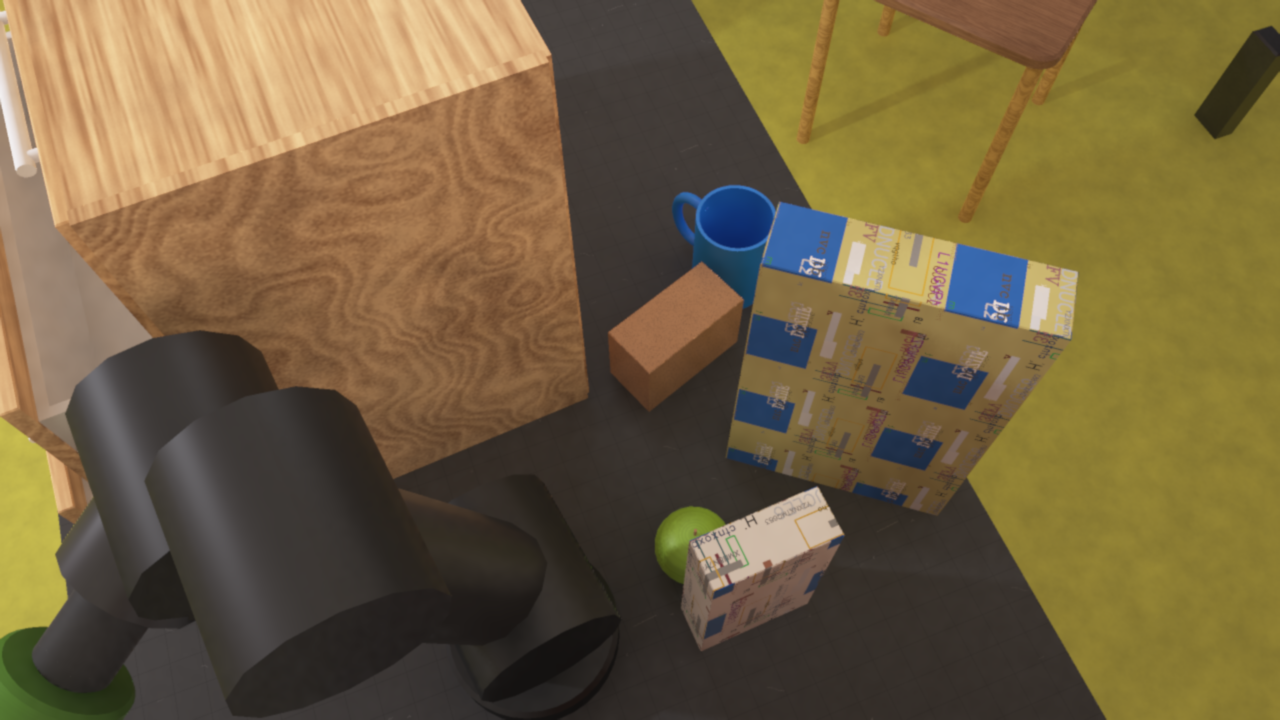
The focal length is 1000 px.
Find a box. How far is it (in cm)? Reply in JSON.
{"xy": [889, 355], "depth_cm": 66.8}
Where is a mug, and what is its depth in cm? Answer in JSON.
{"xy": [731, 228], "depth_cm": 96.7}
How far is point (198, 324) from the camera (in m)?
0.606
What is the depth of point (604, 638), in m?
0.698
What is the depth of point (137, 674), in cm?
80.9
